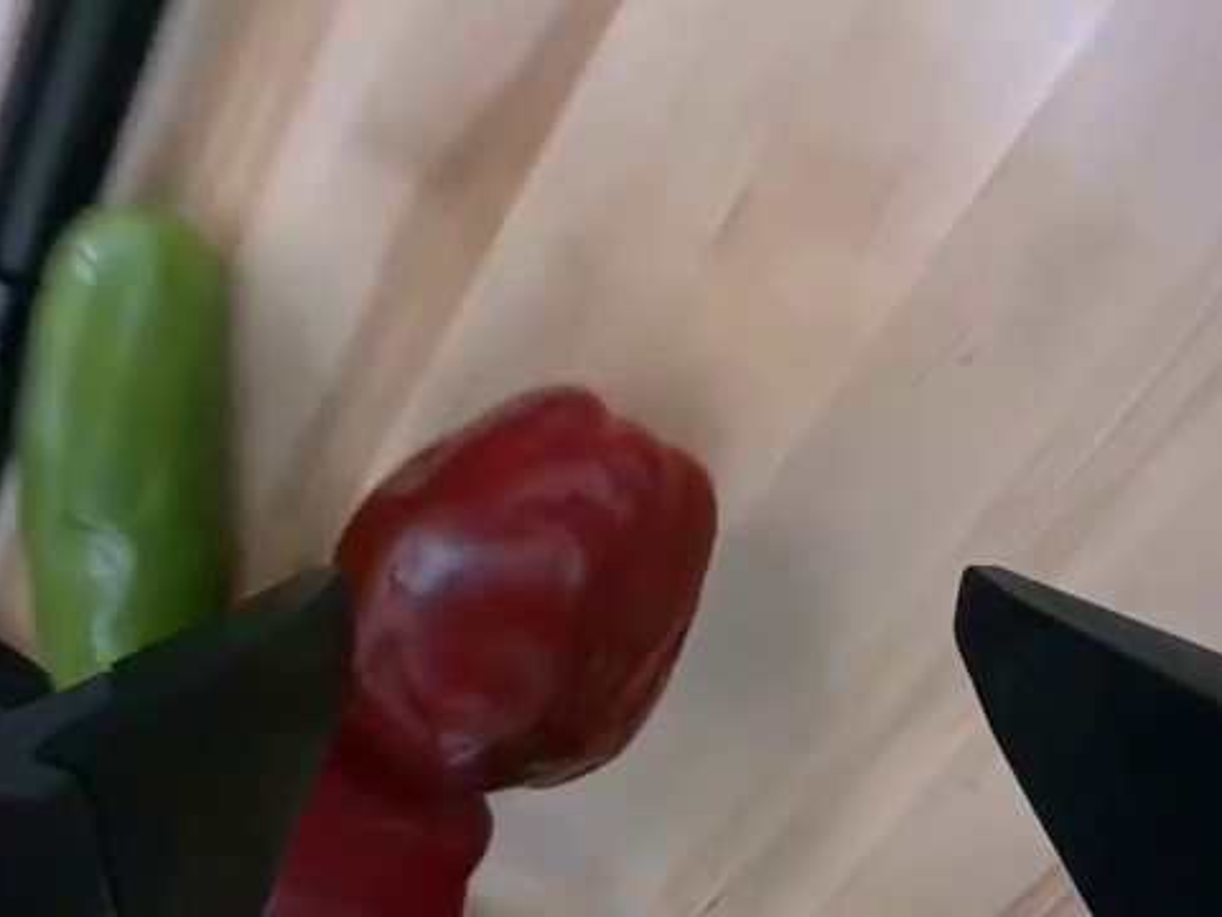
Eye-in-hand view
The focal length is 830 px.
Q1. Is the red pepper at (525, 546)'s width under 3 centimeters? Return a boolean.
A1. False

